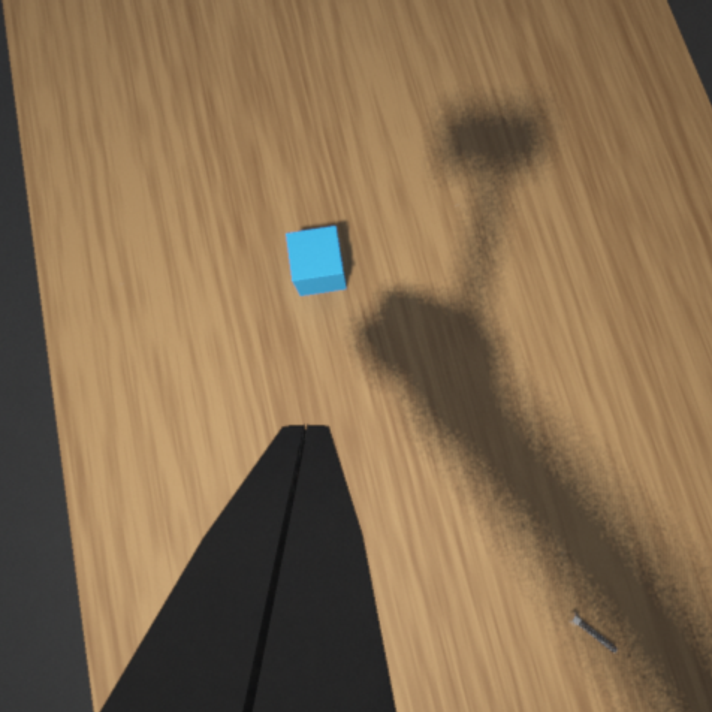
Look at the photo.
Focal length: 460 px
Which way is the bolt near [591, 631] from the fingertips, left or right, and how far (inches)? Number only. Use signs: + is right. 7.4
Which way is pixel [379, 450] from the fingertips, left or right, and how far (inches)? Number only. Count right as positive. 1.2
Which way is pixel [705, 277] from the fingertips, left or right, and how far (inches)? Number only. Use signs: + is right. 12.4
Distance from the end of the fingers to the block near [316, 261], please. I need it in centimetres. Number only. 21.8
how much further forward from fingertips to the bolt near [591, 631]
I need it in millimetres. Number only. 44
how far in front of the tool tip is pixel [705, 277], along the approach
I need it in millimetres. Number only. 240
